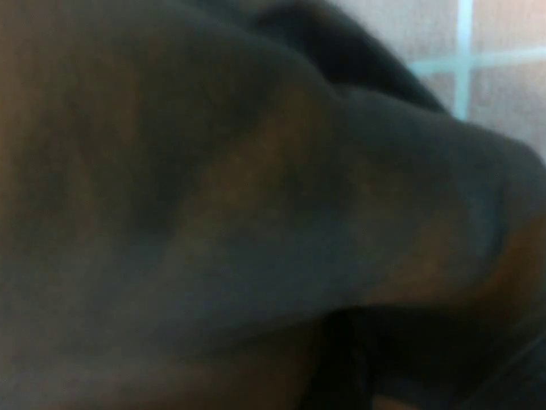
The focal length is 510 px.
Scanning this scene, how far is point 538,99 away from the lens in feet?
0.378

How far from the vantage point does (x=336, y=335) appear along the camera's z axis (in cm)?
10.2

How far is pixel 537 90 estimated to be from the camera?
0.114 m

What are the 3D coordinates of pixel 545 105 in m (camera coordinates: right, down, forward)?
(0.061, -0.022, 0.116)

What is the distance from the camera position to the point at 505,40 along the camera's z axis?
110mm

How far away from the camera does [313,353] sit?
0.101 metres

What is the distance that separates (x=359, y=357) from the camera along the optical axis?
9.4 centimetres

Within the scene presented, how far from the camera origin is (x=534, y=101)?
0.379 feet

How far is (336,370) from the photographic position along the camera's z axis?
0.296ft

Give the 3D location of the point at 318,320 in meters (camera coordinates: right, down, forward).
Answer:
(0.009, 0.023, 0.103)

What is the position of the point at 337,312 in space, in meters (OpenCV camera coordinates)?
(0.014, 0.024, 0.112)

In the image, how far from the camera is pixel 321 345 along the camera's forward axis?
10.0 centimetres
